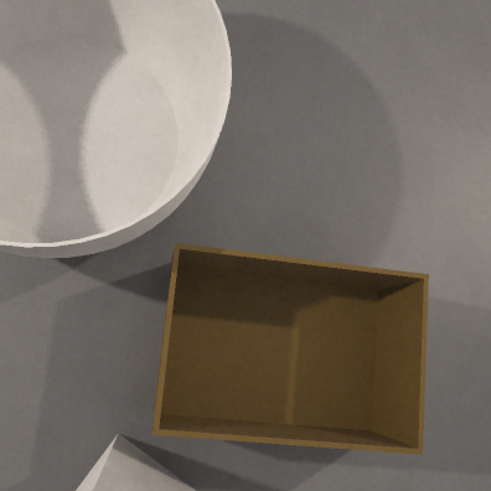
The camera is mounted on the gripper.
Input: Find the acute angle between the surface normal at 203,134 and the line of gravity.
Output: 74°
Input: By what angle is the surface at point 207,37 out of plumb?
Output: 4°
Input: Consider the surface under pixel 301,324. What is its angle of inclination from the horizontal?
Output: 0°
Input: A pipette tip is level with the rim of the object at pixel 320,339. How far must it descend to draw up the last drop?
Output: 4 centimetres
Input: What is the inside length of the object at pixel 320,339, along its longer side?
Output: 10 centimetres
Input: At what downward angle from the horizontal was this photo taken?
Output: 75°
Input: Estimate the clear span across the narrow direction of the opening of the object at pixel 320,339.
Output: 7 centimetres
